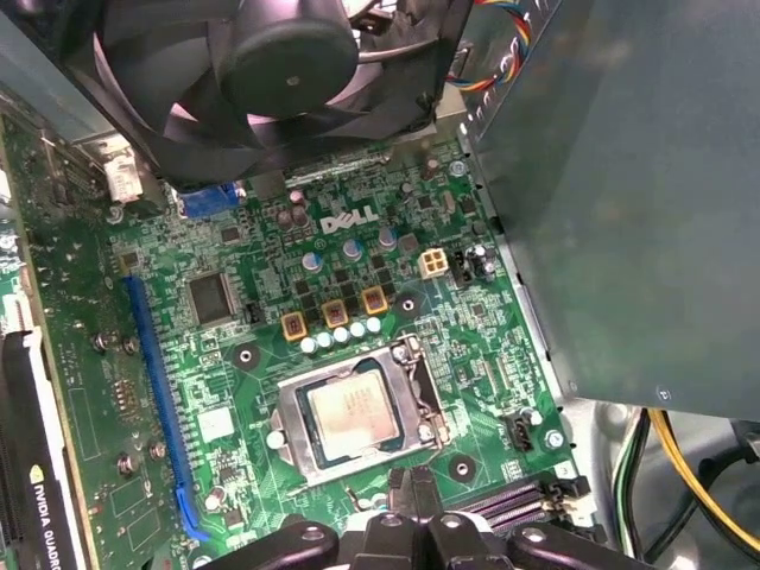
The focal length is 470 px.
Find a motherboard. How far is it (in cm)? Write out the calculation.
Position in the image: (306, 337)
Edges: (46, 354), (499, 252)
Size in the image = √((499 - 46)² + (354 - 252)²) = 464 px
True size ≈ 17.9 cm
Depth = focal length · true size / size in the image = 470 · 17.9 / 464 = 18.1 cm
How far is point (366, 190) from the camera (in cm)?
22.2
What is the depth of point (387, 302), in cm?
21.3
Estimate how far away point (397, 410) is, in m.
0.202
